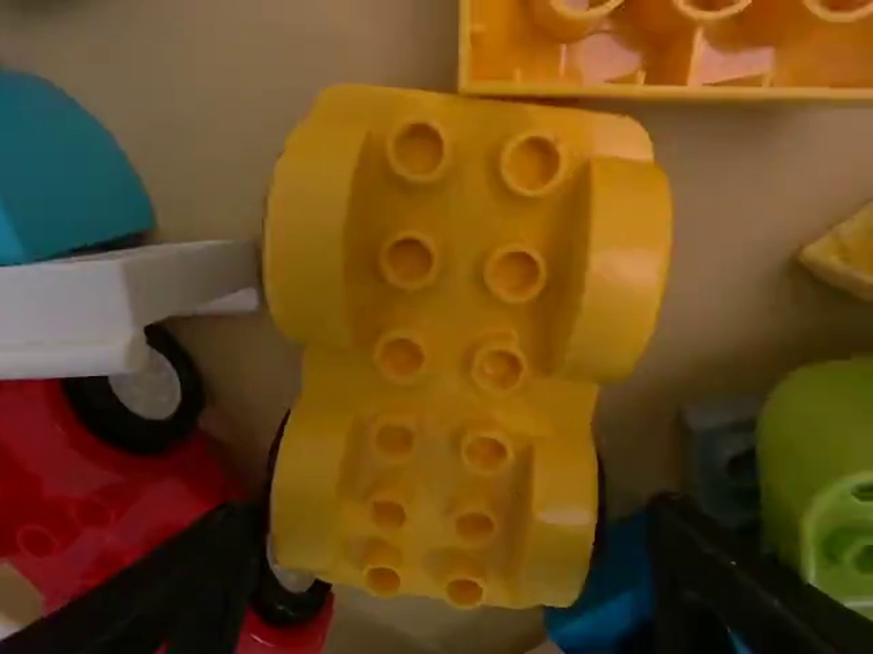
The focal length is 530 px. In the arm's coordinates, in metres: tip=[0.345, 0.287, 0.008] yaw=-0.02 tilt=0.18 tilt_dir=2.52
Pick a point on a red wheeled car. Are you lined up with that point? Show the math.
Red wheeled car: at (82, 478)
Where the gripper would land: (451, 522)
Gap right in the picture: about -0.072 m
Gap up in the picture: about 0.005 m
Picture right, in the arm's axes = (cos(yaw), sin(yaw)) = (cos(-0.02), sin(-0.02)) = (1.000, -0.020)
Picture up, in the arm's axes = (-sin(yaw), cos(yaw)) = (0.020, 1.000)
Move = gap right * picture right + gap up * picture up = -0.072 * (1.000, -0.020) + 0.005 * (0.020, 1.000) = (-0.072, 0.006) m
New position = tip + move = (0.345, 0.287) + (-0.072, 0.006) = (0.273, 0.293) m
Length of the move = sqrt((-0.072)^2 + 0.006^2) = 0.072 m
Lined up (within 0.02 m)? 0.072 >= 0.02, so no
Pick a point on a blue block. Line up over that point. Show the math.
Blue block: at (606, 587)
Where the gripper would land: (451, 522)
Gap right in the picture: about 0.030 m
Gap up in the picture: about -0.024 m
Picture right, in the arm's axes = (cos(yaw), sin(yaw)) = (cos(-0.02), sin(-0.02)) = (1.000, -0.020)
Picture up, in the arm's axes = (-sin(yaw), cos(yaw)) = (0.020, 1.000)
Move = gap right * picture right + gap up * picture up = 0.030 * (1.000, -0.020) + (-0.024) * (0.020, 1.000) = (0.030, -0.025) m
New position = tip + move = (0.345, 0.287) + (0.030, -0.025) = (0.375, 0.262) m
Length of the move = sqrt(0.030^2 + (-0.025)^2) = 0.039 m
Already lined up (within 0.02 m)? 0.039 >= 0.02, so no
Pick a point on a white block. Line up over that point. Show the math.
White block: at (68, 320)
Where the gripper would land: (451, 522)
Gap right in the picture: about -0.053 m
Gap up in the picture: about 0.042 m
Picture right, in the arm's axes = (cos(yaw), sin(yaw)) = (cos(-0.02), sin(-0.02)) = (1.000, -0.020)
Picture up, in the arm's axes = (-sin(yaw), cos(yaw)) = (0.020, 1.000)
Move = gap right * picture right + gap up * picture up = -0.053 * (1.000, -0.020) + 0.042 * (0.020, 1.000) = (-0.052, 0.043) m
New position = tip + move = (0.345, 0.287) + (-0.052, 0.043) = (0.293, 0.330) m
Length of the move = sqrt((-0.052)^2 + 0.043^2) = 0.067 m
Already lined up (within 0.02 m)? 0.067 >= 0.02, so no
